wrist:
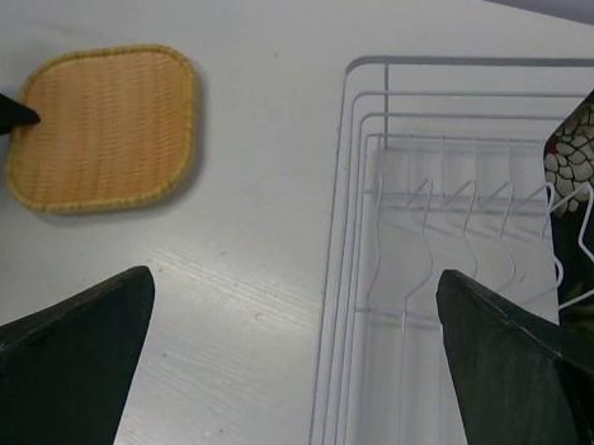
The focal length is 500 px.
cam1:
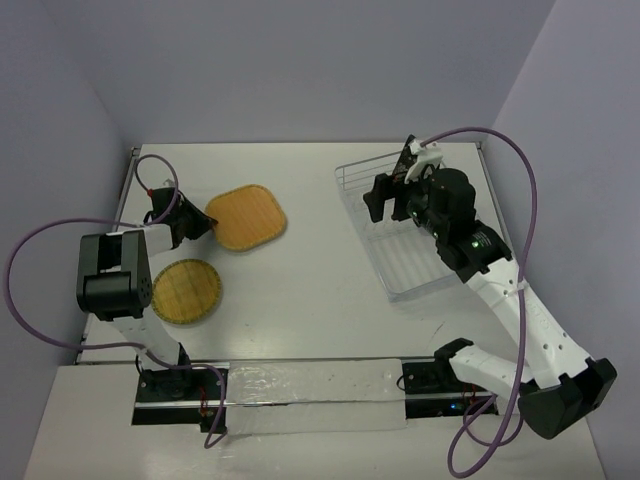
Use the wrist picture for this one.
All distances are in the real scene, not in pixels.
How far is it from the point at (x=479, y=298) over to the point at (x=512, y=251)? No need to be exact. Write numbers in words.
thirty-five centimetres
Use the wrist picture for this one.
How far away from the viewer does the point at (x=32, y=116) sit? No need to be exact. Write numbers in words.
fifty-four centimetres
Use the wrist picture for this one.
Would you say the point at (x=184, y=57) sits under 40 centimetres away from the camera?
no
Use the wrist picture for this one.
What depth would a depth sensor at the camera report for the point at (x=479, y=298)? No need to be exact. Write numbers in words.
eleven centimetres
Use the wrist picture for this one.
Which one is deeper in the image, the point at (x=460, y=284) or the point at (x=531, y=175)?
the point at (x=531, y=175)
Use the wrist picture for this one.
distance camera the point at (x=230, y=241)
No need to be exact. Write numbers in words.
forty-eight centimetres
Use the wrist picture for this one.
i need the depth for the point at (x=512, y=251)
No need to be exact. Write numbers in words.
forty-three centimetres
